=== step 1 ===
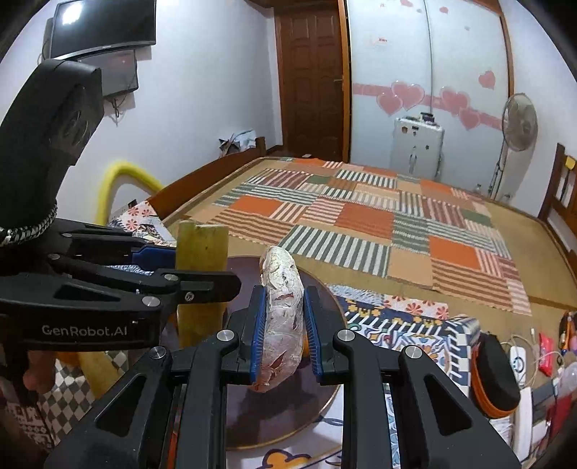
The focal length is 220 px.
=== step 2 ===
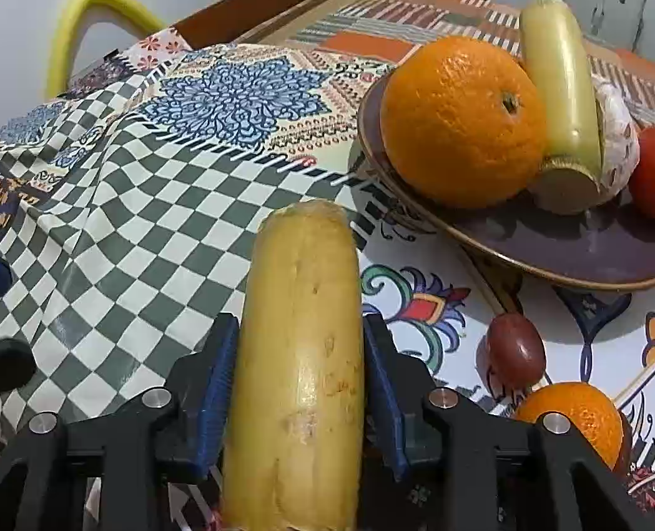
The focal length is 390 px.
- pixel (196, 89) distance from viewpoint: 0.3 metres
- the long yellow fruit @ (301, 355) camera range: 0.1 metres
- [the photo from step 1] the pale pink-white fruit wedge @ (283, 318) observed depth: 0.1 metres
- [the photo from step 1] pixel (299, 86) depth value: 2.2 metres
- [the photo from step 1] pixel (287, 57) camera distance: 2.0 metres
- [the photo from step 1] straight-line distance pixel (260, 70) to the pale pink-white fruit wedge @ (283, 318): 2.7 metres
